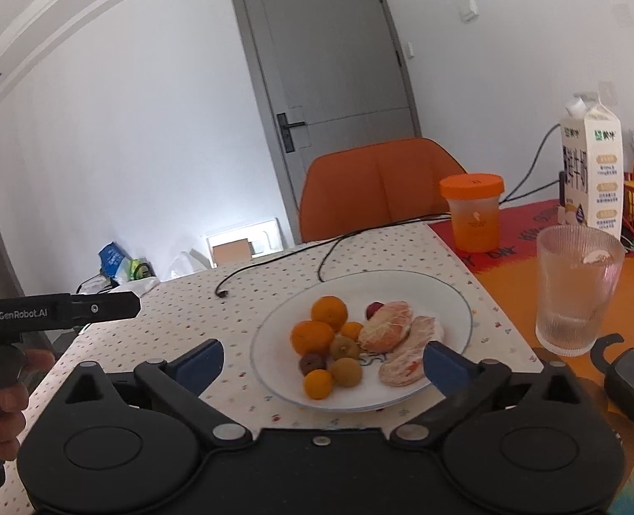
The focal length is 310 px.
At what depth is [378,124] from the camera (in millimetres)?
1684

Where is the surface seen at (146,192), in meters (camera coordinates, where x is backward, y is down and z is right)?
(-1.777, -0.427, -1.103)

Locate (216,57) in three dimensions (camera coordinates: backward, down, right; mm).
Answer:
(-1507, -1186, -593)

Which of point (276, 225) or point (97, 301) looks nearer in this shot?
point (97, 301)

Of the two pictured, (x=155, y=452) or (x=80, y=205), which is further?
(x=80, y=205)

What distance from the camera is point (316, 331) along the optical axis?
288mm

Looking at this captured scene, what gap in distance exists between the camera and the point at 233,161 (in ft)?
5.728

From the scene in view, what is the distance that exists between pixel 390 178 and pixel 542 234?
63.0 centimetres

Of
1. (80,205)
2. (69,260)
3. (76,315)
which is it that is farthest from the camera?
(69,260)

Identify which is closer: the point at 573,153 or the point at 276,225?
the point at 573,153

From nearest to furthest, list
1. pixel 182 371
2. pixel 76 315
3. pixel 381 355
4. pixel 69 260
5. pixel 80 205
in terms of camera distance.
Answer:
pixel 182 371
pixel 76 315
pixel 381 355
pixel 80 205
pixel 69 260

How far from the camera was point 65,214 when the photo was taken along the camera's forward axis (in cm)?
177.0

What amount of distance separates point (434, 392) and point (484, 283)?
194mm

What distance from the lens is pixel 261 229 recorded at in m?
1.874

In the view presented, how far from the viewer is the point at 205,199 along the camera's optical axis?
1819mm

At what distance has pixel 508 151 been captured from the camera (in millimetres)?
903

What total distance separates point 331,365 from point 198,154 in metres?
1.769

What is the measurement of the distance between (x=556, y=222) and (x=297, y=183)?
1.491m

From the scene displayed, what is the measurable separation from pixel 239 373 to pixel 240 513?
300 millimetres

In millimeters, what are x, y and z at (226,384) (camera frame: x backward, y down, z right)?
(-300, 133, -96)

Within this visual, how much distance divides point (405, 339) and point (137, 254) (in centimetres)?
211.8

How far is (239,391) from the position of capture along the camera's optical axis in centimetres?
28.6

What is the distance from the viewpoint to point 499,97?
83.6 cm
